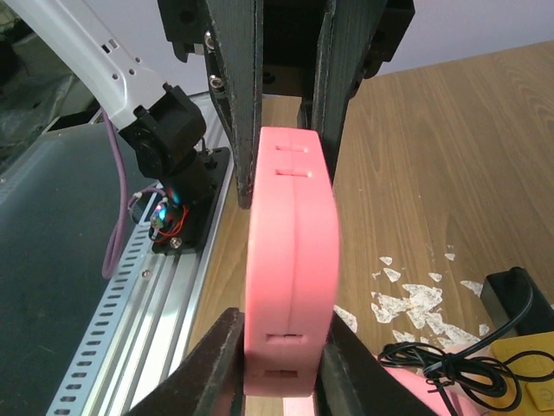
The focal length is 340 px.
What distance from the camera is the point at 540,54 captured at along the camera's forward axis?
1.642 feet

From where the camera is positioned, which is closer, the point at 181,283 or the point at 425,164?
the point at 181,283

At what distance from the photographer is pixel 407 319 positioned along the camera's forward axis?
29.2 centimetres

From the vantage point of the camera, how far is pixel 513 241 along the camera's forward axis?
31.4 centimetres

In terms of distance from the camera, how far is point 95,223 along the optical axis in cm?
50.4

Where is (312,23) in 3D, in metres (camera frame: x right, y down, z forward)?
(0.014, -0.075, 0.137)

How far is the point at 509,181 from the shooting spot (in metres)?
0.360

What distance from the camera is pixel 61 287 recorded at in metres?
0.431

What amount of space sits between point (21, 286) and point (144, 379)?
0.867 feet

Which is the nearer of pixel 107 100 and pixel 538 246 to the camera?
pixel 538 246

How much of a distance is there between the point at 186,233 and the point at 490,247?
332mm

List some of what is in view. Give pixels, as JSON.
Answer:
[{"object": "black cable", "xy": [451, 360]}]

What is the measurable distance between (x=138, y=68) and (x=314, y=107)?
1.017ft

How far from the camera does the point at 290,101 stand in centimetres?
60.1

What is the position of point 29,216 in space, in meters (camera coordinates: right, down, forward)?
(-0.422, 0.012, 0.569)

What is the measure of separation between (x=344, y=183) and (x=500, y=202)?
16.8 centimetres

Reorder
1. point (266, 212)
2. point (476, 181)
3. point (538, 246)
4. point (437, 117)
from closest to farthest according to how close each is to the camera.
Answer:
point (266, 212), point (538, 246), point (476, 181), point (437, 117)

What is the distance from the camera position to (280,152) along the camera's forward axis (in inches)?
3.35
